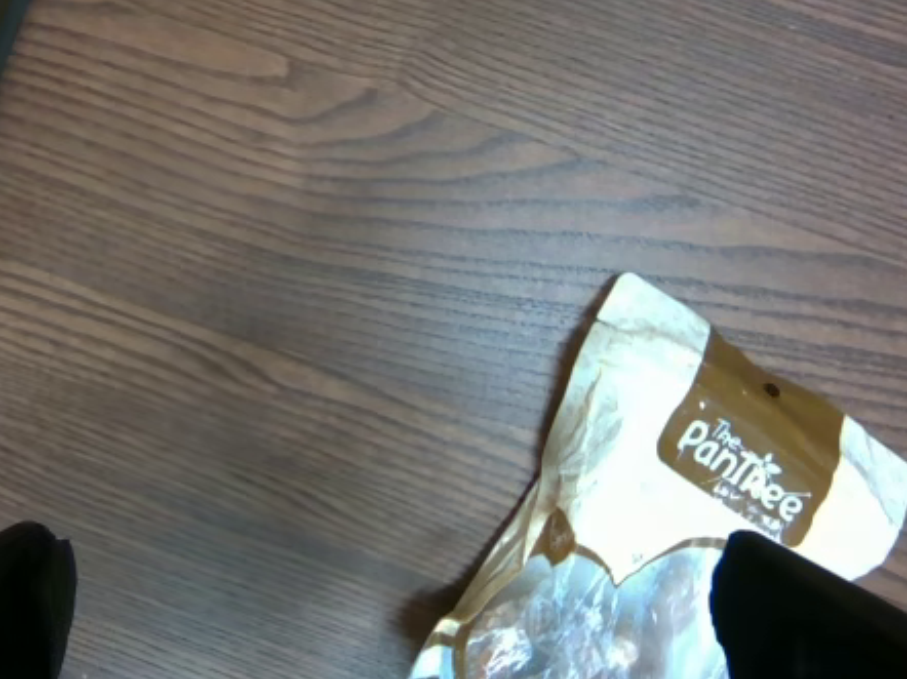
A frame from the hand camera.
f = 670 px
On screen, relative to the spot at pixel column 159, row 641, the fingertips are higher.
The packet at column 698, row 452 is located 206 mm from the end effector's fingertips.
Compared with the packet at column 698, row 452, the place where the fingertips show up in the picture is lower.
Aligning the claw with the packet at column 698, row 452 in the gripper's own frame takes 124 mm right and 85 mm down.
